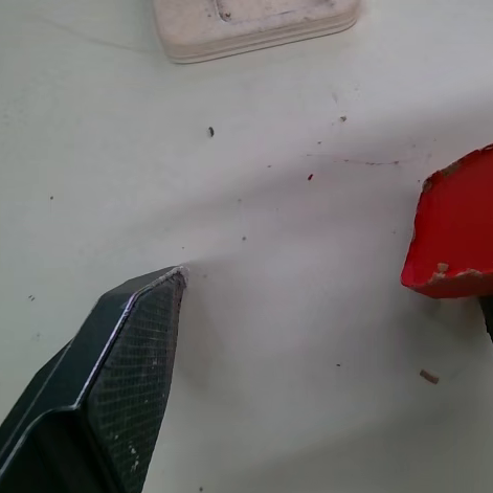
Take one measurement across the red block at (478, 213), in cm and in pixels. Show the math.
Physical size: about 3.1 cm
Edge pixels: (469, 295), (487, 146)
Size in pixels = sqrt((487 - 469)^2 + (295 - 146)^2) = 150 px
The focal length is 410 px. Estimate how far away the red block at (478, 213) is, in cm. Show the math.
Depth = focal length * physical size / size in pixels = 410 * 3.1 / 150 = 8.5 cm
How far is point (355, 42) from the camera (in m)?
0.120
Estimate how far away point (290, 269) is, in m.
0.105
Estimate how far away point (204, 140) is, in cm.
11.4
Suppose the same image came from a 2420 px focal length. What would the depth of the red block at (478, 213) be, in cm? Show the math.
Depth = focal length * physical size / size in pixels = 2420 * 3.1 / 150 = 50.0 cm
